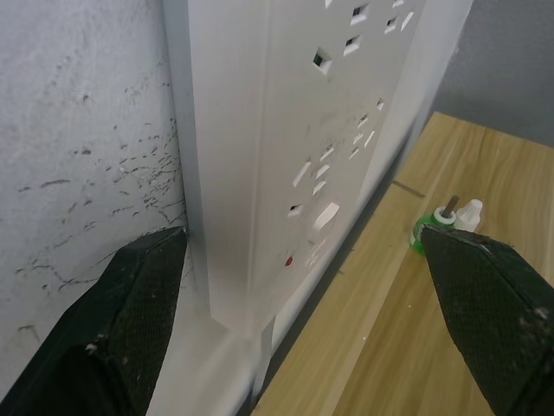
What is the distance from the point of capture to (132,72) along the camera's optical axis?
0.073 meters

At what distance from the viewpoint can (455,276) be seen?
8.4cm

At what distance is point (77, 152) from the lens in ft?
0.233

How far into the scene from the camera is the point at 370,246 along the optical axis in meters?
0.397

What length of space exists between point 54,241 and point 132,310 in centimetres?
2.7

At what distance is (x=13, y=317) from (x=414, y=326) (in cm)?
32.8

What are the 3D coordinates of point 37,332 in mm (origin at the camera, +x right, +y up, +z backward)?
(-59, -31, -82)

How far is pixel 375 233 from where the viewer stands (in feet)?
1.342

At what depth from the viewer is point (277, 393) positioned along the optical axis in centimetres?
29.2

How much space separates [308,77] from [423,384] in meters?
0.301

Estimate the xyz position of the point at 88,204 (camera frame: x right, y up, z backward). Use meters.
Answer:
(-0.044, 0.000, -0.079)

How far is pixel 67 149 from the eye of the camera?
2.72 inches

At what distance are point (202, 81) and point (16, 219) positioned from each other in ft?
0.152

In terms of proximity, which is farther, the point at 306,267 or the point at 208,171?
the point at 306,267

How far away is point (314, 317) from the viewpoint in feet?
1.110

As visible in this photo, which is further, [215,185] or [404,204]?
[404,204]

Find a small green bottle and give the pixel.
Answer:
(419, 231)

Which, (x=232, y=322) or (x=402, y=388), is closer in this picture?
(x=232, y=322)
